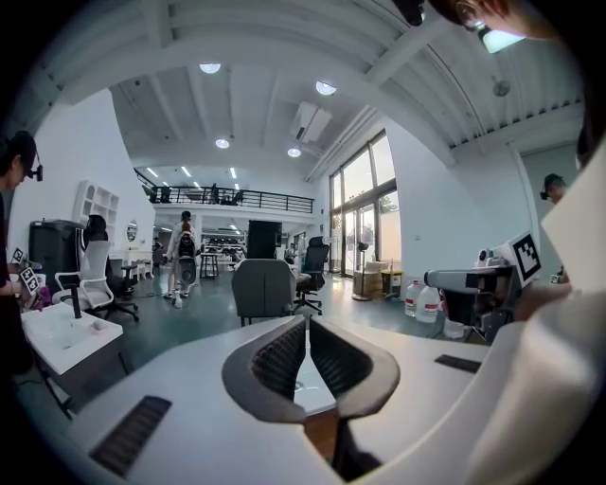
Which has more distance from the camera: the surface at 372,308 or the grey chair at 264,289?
the surface at 372,308
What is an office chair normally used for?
Sitting at a desk
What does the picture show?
A wide-angle view past a gripper's dark fingers into a large white room with chairs, people and tall windows.
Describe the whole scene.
A fisheye view shows a bright, high-ceilinged room with white walls, tall windows and a railed upper level at the back. Several office chairs stand around the greenish floor, and a few people are at the sides and in the background. Dark ribbed gripper fingers are in the foreground, with a white sink on the left and plastic jugs on the right.
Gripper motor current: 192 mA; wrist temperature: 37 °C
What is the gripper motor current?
192 mA
